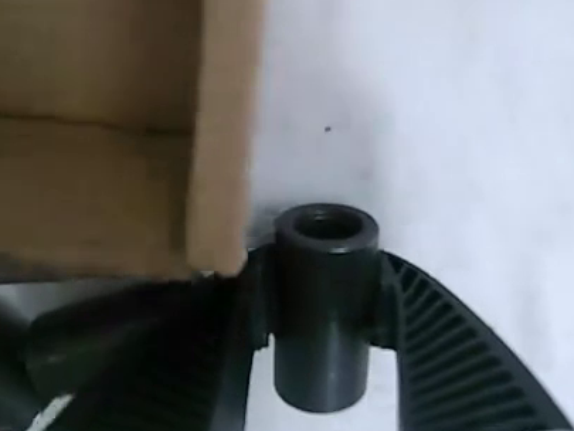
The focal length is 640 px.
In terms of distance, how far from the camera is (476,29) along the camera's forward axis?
12.6 cm

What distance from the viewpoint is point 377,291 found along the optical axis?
0.406ft

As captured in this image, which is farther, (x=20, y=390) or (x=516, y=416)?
(x=20, y=390)

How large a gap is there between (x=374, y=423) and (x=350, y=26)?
0.100 meters

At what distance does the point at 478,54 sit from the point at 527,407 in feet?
0.236

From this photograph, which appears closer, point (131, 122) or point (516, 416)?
point (516, 416)

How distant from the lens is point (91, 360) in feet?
0.413

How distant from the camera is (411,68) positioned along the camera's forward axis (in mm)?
131

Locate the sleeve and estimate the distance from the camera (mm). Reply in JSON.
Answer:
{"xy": [323, 336], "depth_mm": 123}

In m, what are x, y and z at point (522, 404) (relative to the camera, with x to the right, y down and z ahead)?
(0.033, 0.027, 0.090)

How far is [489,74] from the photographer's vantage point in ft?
0.427

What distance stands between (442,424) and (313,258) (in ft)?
0.126

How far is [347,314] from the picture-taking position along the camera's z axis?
0.121 metres

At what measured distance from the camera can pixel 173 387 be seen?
0.095 m

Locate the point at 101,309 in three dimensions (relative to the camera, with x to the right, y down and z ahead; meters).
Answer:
(-0.037, 0.019, 0.133)

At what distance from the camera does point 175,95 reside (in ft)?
0.424

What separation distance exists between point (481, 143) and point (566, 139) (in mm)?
18
